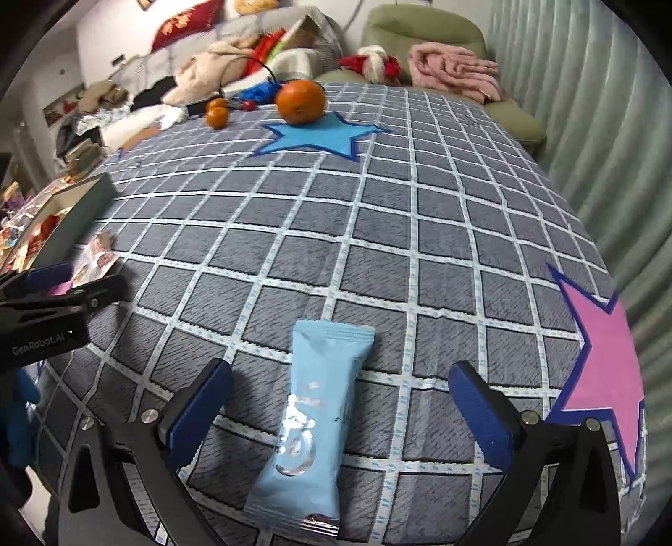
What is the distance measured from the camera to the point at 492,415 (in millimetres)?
66

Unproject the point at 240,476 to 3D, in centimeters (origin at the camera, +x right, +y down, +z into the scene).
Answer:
(-4.1, 8.0, 8.2)

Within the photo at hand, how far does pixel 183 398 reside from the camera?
72 millimetres

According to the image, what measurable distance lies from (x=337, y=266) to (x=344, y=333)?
0.045 m

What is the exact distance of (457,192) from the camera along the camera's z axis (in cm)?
19.4

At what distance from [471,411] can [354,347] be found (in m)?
0.057

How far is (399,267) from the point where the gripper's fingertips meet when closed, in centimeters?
6.1

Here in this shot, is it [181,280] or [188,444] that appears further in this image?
[181,280]

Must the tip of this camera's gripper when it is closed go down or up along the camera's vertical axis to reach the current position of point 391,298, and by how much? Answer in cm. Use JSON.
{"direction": "up", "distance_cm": 3.1}

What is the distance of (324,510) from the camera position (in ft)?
0.229

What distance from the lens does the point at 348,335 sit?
0.377 feet

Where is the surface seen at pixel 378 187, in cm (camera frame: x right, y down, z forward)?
(3.1, -7.8, 19.3)

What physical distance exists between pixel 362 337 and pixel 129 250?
0.636 ft

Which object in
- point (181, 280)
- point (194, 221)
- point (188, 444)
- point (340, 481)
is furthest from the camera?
point (194, 221)

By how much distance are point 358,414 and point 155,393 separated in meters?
0.102

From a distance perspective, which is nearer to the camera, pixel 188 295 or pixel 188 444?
pixel 188 444

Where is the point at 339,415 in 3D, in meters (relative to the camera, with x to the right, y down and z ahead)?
(0.000, 0.050, 0.092)

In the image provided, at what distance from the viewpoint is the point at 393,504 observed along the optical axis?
76 millimetres

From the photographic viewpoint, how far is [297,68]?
2.561 ft

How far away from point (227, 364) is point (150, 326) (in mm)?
67

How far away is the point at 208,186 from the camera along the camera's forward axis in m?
0.202

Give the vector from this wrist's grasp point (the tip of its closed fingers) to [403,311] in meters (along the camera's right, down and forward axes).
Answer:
(0.032, -0.024, 0.001)

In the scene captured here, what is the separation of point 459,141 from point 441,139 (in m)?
0.028

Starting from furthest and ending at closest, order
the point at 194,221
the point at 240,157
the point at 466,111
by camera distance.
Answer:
the point at 466,111
the point at 240,157
the point at 194,221

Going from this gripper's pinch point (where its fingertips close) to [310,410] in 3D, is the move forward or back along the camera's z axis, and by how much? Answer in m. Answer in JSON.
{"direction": "back", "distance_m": 0.037}

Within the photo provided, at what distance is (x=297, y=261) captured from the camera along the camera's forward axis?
5.86 inches
